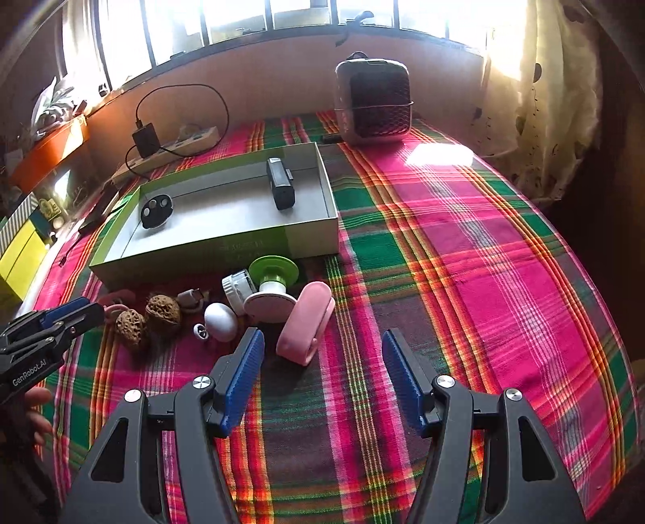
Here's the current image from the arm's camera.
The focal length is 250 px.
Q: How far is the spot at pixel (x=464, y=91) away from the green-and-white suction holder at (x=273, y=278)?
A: 69.0 cm
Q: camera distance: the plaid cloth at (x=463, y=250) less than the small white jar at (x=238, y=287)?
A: no
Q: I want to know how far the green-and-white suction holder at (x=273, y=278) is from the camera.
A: 15.2 cm
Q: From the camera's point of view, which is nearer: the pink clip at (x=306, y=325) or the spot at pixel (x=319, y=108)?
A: the pink clip at (x=306, y=325)
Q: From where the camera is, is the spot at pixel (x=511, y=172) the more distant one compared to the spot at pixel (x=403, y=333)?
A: yes
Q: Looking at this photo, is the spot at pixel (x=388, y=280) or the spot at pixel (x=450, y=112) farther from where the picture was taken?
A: the spot at pixel (x=450, y=112)
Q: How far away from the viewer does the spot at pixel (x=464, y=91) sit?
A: 44.3 cm
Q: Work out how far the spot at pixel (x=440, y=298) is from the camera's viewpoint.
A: 15.9 cm
